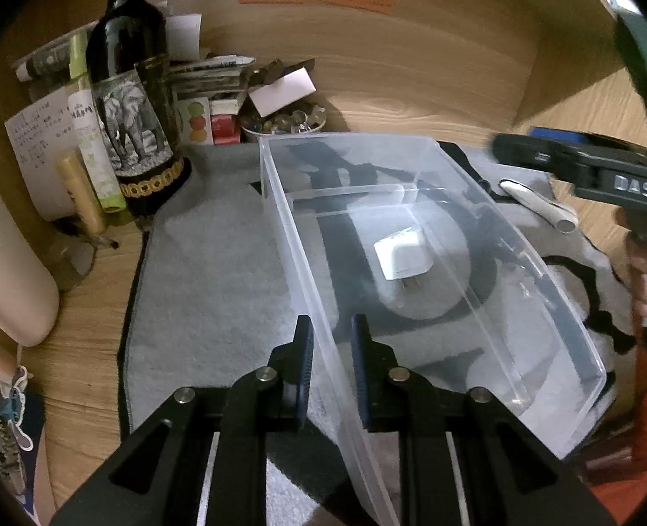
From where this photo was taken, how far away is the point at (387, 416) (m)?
0.063 metres.
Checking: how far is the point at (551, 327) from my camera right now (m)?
0.128 metres.
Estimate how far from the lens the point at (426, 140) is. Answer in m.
0.216 metres.
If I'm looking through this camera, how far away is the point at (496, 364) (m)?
0.162 metres.
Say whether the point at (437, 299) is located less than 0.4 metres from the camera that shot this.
Yes.
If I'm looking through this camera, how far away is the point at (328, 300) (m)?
0.187 metres.
